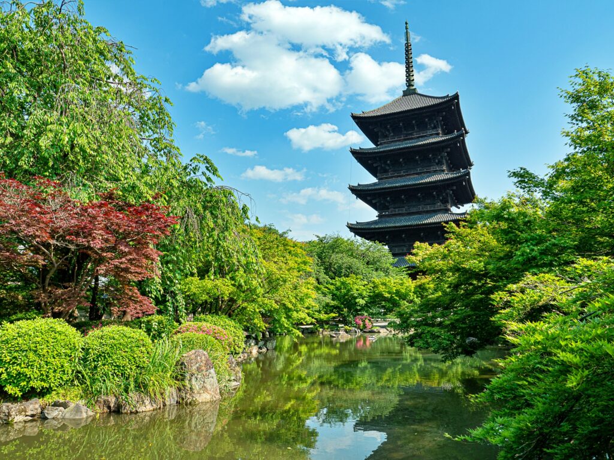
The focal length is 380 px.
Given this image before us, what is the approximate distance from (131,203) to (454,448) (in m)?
7.20

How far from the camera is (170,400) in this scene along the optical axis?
287 inches

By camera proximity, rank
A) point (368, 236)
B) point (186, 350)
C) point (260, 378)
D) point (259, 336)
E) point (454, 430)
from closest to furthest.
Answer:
point (454, 430)
point (186, 350)
point (260, 378)
point (259, 336)
point (368, 236)

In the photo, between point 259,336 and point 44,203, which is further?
point 259,336

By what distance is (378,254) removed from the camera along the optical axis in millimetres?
27188

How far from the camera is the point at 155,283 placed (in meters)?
8.47

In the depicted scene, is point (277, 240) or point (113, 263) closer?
point (113, 263)

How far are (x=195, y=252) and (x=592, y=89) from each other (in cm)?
905

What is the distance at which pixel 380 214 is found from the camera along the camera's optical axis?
2631cm

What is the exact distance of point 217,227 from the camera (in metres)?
9.51

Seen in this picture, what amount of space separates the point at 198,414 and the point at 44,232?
13.5ft

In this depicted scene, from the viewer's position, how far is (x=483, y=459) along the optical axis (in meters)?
4.81

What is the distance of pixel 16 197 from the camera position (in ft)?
21.2

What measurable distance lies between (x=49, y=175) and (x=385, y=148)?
21.6m

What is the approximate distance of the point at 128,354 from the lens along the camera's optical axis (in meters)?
6.84

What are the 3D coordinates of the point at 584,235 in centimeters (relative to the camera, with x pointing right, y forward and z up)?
(409, 561, -8)

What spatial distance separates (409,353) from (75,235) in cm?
1292

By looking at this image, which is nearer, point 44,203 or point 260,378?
point 44,203

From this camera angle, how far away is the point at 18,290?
854cm

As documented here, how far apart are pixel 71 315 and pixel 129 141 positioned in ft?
14.3

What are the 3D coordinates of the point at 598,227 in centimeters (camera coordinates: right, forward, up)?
(419, 546, 4)

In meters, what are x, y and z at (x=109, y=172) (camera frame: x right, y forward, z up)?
(-4.46, 8.59, 1.31)

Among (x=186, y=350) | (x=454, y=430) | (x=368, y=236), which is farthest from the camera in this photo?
(x=368, y=236)
